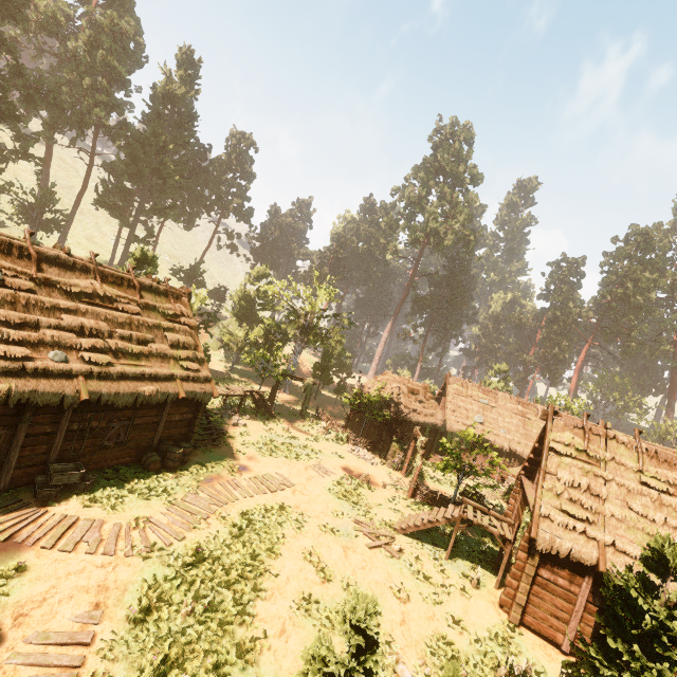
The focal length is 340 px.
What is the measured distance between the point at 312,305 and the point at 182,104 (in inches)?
1431

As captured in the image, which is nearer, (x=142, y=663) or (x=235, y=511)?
(x=142, y=663)

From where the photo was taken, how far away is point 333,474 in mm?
20344

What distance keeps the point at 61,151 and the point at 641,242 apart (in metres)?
122

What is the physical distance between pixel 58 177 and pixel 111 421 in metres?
80.6

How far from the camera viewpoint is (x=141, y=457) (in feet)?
48.8

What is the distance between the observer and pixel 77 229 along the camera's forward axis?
60.4 meters

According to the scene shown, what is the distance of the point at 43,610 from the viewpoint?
313 inches

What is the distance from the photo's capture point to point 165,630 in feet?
28.1

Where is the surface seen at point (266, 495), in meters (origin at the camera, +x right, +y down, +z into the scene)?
(-3.39, 7.35, 15.84)

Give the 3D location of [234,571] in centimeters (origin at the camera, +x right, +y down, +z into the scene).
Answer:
(-330, 739, 1073)

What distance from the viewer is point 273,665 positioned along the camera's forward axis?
873cm

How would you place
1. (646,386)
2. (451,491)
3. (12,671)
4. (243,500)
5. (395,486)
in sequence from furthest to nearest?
(646,386), (451,491), (395,486), (243,500), (12,671)

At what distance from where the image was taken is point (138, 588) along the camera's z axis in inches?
366

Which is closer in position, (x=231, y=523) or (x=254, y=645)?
(x=254, y=645)

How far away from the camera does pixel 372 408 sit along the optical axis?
93.1 feet

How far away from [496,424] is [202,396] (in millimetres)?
27381

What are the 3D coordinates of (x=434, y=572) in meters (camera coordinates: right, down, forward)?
(3.97, 9.71, 14.02)

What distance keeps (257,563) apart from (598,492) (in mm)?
13156

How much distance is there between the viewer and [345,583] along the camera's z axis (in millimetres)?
12172

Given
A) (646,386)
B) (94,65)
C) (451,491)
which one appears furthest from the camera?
(646,386)

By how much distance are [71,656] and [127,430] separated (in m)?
8.12
